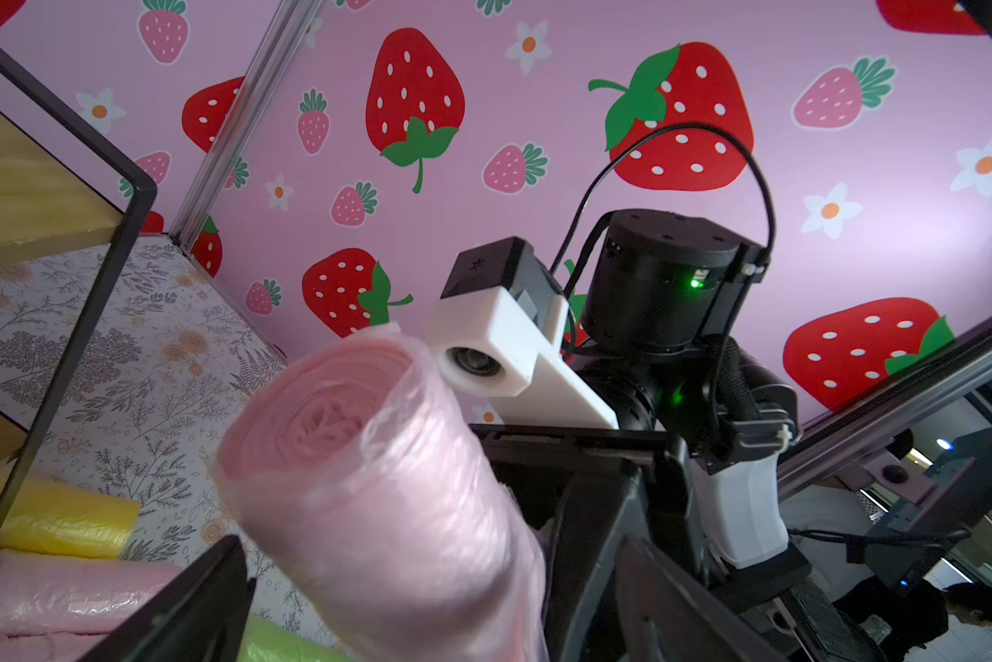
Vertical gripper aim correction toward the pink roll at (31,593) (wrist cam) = down
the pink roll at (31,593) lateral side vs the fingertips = left
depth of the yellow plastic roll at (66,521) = 13.6 inches
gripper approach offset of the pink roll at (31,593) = 5.3 inches
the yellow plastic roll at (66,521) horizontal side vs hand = left
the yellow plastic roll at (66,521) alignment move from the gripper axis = 13.2 inches to the left / 8.4 inches down
